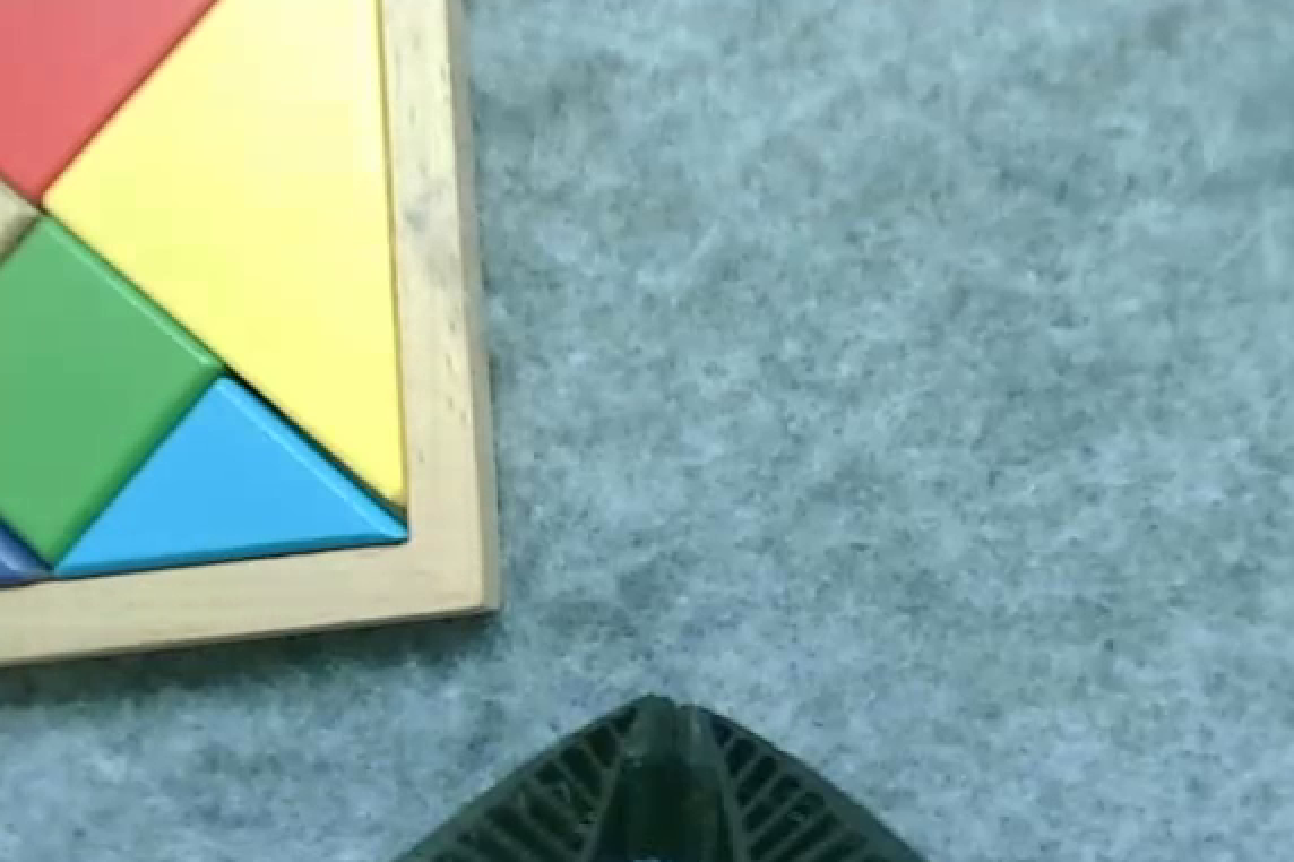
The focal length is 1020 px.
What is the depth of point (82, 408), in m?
0.135
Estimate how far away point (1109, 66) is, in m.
0.138
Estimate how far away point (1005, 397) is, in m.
0.134
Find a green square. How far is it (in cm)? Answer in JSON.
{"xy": [98, 374], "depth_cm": 13.6}
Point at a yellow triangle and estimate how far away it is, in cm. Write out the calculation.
Position in the image: (229, 188)
Edge pixels: (105, 257), (390, 242)
Size in the image = sqrt((390 - 105)^2 + (257 - 242)^2) = 285 px
True size: about 3.9 cm
Distance = focal length * true size / size in the image = 1020 * 3.9 / 285 = 14.0 cm
